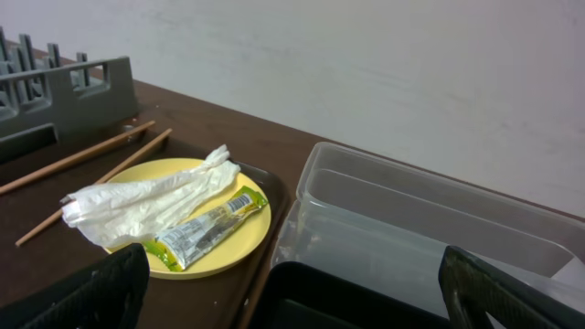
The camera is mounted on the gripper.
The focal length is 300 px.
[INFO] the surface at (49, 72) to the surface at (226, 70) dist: 30.7 cm.
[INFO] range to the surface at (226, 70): 60.5 cm.
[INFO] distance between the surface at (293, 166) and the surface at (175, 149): 18.6 cm.
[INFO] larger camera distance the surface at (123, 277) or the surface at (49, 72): The surface at (49, 72).
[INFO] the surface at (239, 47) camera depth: 57.9 cm.
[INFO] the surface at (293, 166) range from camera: 49.3 cm.
